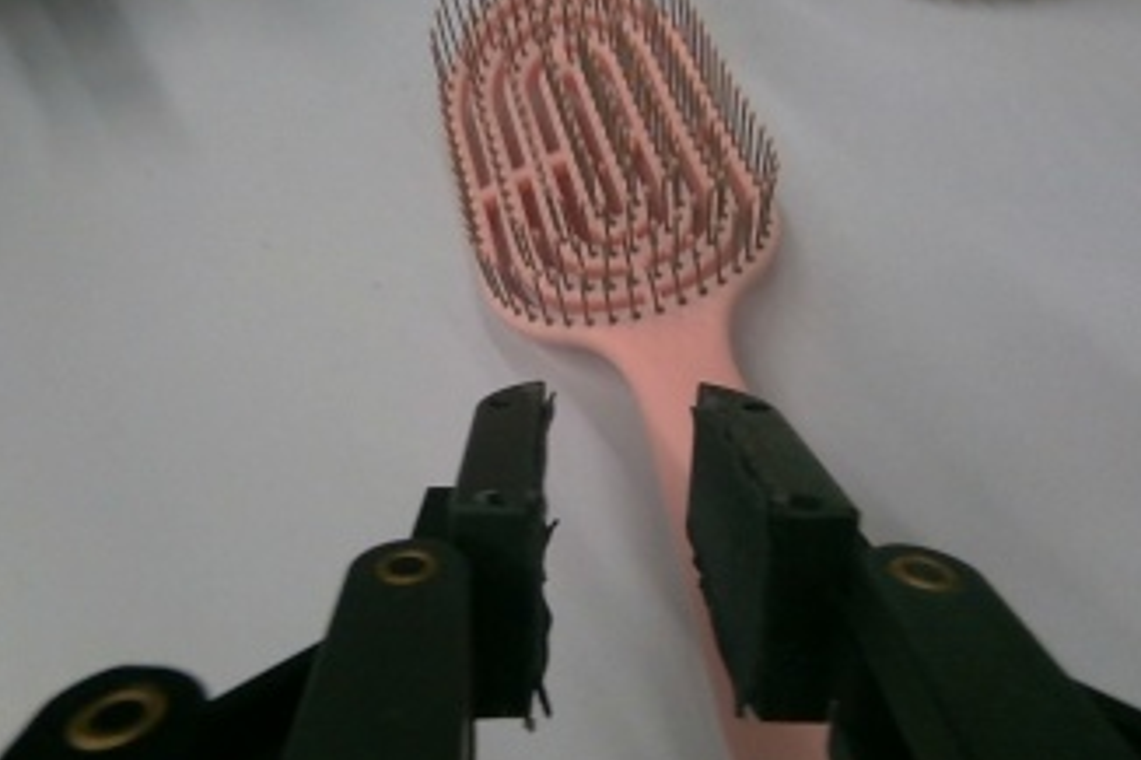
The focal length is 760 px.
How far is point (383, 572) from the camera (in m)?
0.070
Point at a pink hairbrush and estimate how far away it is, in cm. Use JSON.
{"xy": [614, 162], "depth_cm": 18.5}
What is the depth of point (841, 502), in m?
0.073
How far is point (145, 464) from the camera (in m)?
0.186
